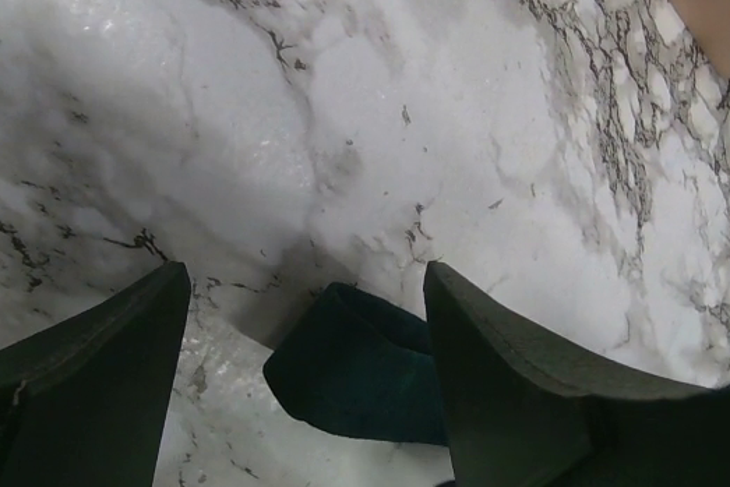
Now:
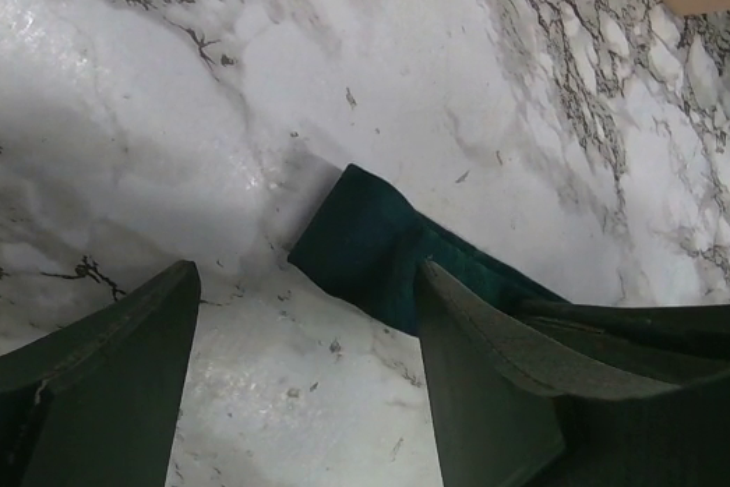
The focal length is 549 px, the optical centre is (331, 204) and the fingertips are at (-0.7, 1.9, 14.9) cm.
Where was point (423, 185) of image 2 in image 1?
[459, 206]
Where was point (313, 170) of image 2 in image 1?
[360, 178]
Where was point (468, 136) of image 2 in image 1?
[507, 166]
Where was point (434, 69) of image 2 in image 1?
[486, 98]
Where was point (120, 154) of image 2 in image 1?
[191, 139]
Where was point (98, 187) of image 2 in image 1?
[166, 166]
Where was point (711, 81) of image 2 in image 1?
out of view
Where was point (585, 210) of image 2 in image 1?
[605, 251]
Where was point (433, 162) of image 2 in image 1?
[471, 186]
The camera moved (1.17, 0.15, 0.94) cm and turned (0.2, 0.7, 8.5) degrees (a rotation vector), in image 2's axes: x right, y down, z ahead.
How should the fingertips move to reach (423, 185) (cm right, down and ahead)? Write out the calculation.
Same point in image 1: (459, 206)
Lens distortion: small
Corrected for the turn = (459, 206) rotated by (-0.2, -0.7, -8.5) degrees = (451, 190)
Parallax in x = 451 − 423 = 28 px
Pixels from centre = 451 − 331 = 120 px
Depth = (focal length × move right − pixels from centre × move ahead) ÷ parallax = (549 × 1.17 − 120 × 0.94) ÷ 28 = (642.33 − 112.8) ÷ 28 = 529.53 ÷ 28 = 18.9 cm
Right of the camera = (x − centre x) × depth ÷ focal length = (423 − 331) × 18.9 ÷ 549 = 3.2 cm
Down from the camera = (y − centre y) × depth ÷ focal length = (185 − 204) × 18.9 ÷ 549 = -0.7 cm
From the fingertips = (right, down, depth) − fingertips = (3.2, -0.7, 18.9) − (-0.7, 1.9, 14.9) = (3.9, -2.6, 4.0) cm
Is that point where the fingertips would close? no
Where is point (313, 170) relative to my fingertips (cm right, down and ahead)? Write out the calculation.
Same point in image 1: (360, 178)
Lens distortion: small
Corrected for the turn = (360, 178) rotated by (-0.2, -0.7, -8.5) degrees = (349, 176)
Parallax in x = 349 − 313 = 36 px
Pixels from centre = 349 − 331 = 18 px
Depth = (focal length × move right − pixels from centre × move ahead) ÷ parallax = (549 × 1.17 − 18 × 0.94) ÷ 36 = (642.33 − 16.92) ÷ 36 = 625.41 ÷ 36 = 17.4 cm
Right of the camera = (x − centre x) × depth ÷ focal length = (313 − 331) × 17.4 ÷ 549 = -0.6 cm
Down from the camera = (y − centre y) × depth ÷ focal length = (170 − 204) × 17.4 ÷ 549 = -1.1 cm
From the fingertips = (right, down, depth) − fingertips = (-0.6, -1.1, 17.4) − (-0.7, 1.9, 14.9) = (0.1, -3.0, 2.5) cm
Is that point where the fingertips would close? no
